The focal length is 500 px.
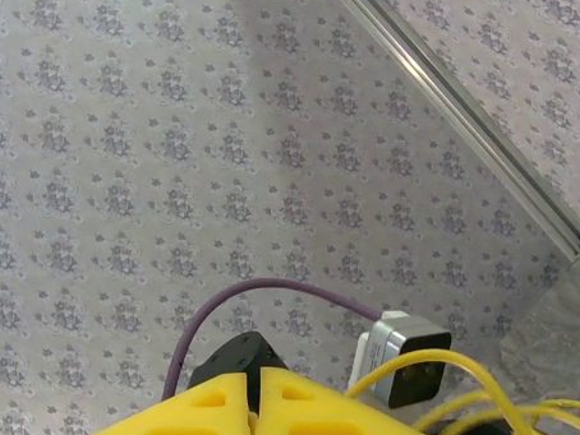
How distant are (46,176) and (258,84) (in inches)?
13.32

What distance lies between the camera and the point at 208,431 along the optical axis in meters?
0.071

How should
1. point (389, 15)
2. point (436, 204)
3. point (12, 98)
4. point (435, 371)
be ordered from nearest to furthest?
point (435, 371) < point (12, 98) < point (389, 15) < point (436, 204)

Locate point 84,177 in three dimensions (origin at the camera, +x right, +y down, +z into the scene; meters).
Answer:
(-0.298, -0.057, 0.700)

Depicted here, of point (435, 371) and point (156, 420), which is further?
point (435, 371)

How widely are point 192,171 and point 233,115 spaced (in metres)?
0.104

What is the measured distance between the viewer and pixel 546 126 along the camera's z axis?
2.318 ft

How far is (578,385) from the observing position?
0.627 m

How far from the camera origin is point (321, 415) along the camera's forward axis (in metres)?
0.074

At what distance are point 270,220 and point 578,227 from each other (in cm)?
49.5

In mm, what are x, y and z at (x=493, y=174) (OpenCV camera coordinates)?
(327, -70, 832)

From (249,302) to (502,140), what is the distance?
464 millimetres

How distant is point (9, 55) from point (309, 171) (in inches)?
18.33

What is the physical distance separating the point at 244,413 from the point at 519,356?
751 millimetres

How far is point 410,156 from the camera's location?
801mm

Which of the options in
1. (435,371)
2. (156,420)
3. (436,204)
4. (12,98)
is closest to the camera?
(156,420)

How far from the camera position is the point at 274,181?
2.490 ft

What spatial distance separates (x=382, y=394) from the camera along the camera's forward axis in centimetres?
27.1

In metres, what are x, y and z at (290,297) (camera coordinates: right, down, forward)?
(0.000, 0.124, 0.775)

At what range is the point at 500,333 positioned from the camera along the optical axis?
2.801 feet

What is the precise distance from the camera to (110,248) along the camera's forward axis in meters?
0.714

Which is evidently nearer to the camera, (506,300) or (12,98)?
(12,98)
